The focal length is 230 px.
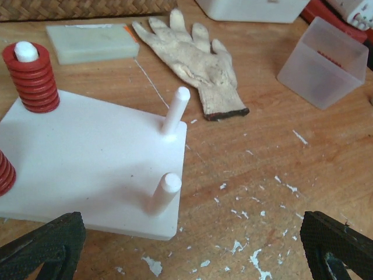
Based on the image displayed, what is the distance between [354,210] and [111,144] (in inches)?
11.53

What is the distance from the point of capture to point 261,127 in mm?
304

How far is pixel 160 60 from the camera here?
0.315 meters

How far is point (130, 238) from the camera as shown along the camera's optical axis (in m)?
0.183

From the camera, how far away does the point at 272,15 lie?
47.7cm

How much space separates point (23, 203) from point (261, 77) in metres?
0.351

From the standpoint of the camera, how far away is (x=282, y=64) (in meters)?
0.416

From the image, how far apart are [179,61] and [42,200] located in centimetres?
23.3

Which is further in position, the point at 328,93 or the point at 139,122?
the point at 328,93

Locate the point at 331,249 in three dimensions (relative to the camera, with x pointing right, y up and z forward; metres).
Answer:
(0.047, -0.036, 0.075)

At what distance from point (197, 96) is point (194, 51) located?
0.074 metres

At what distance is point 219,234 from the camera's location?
0.682ft

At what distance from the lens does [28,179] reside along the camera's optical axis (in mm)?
170

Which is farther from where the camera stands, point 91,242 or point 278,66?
point 278,66

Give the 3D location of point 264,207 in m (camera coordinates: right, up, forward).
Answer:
(0.078, -0.068, 0.238)

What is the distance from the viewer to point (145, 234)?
0.178 metres

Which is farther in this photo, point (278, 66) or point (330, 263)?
point (278, 66)
